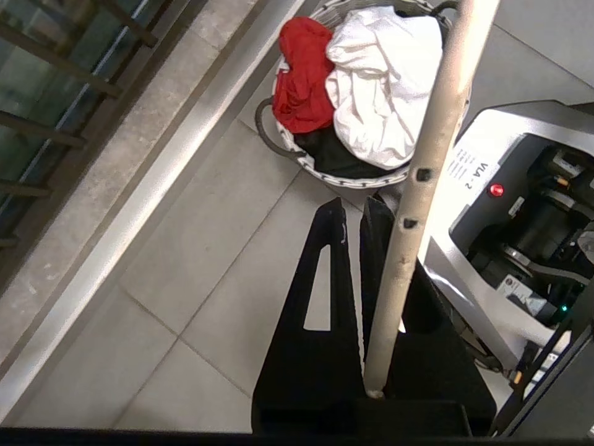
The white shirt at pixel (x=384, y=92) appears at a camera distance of 69.0 cm.
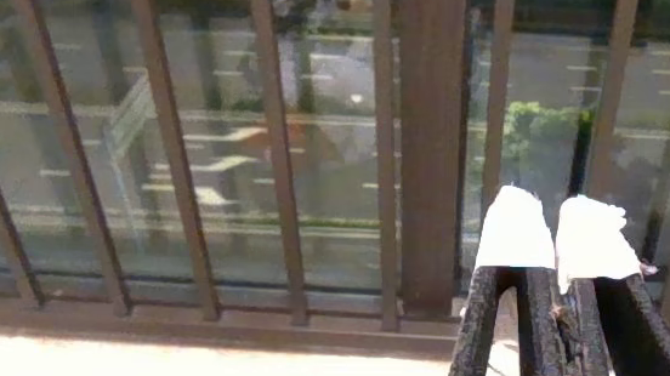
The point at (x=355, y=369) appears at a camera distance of 113.2 cm.
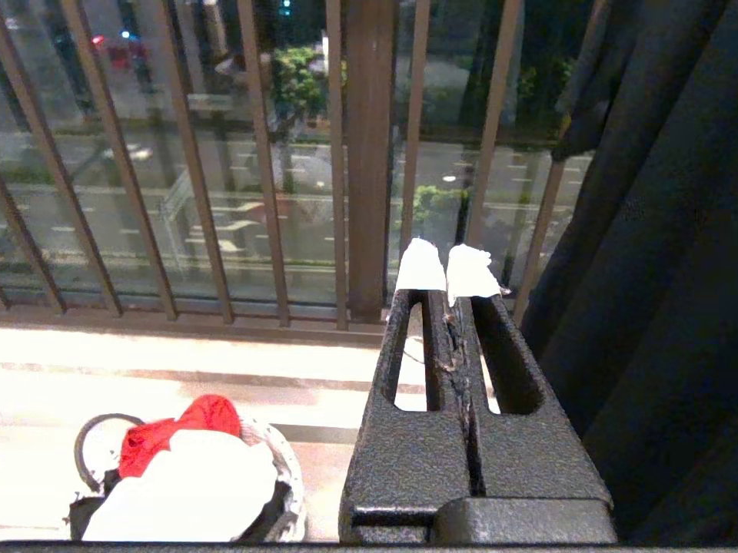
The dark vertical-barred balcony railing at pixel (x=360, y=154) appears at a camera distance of 87.2 cm.
